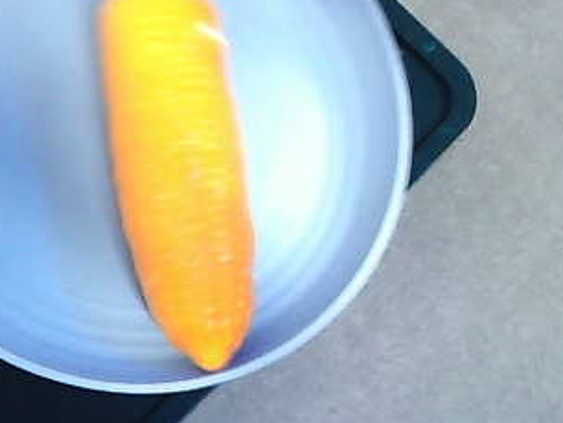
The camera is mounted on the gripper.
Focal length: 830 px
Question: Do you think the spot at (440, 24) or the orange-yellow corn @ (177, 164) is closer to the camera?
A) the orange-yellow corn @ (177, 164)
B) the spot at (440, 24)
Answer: A

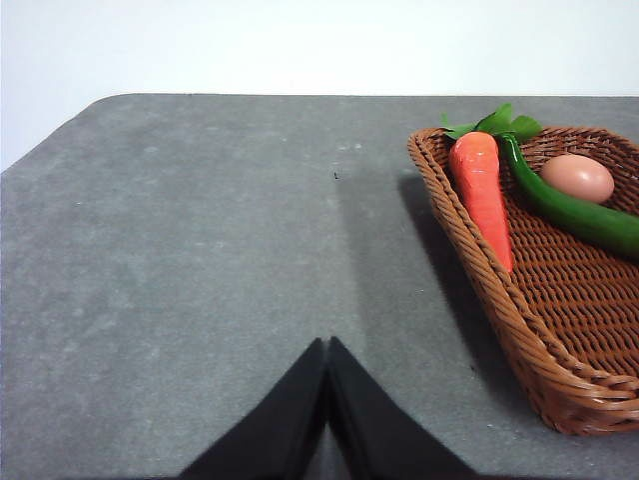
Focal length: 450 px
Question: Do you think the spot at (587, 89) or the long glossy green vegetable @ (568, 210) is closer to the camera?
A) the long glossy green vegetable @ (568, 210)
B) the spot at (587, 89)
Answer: A

